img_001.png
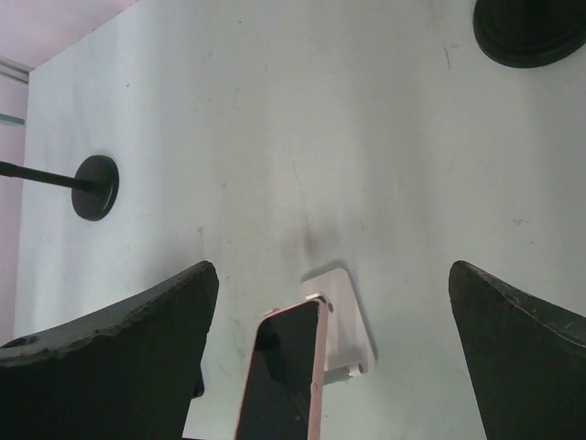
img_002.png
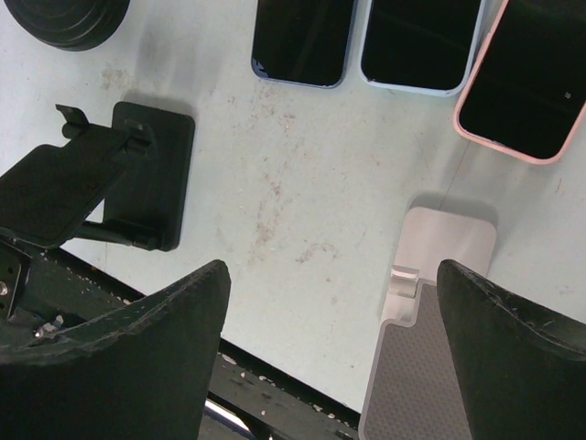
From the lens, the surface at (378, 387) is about twenty centimetres away.
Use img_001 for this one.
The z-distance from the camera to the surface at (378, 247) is forty-one centimetres.
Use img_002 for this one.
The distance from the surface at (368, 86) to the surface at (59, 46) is twenty-five centimetres.
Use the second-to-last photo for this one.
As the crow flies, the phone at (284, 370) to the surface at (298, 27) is forty-one centimetres.
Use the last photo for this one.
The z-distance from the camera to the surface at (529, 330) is eight centimetres.
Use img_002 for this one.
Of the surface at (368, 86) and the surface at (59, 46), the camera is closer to the surface at (368, 86).
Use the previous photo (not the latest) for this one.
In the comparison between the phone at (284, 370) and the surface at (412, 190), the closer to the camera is the phone at (284, 370).
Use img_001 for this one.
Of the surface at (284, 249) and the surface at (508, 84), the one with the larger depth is the surface at (284, 249).
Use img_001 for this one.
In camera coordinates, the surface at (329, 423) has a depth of forty-one centimetres.
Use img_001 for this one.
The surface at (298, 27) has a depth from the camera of fifty centimetres.
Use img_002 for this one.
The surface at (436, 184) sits twenty-eight centimetres from the camera.
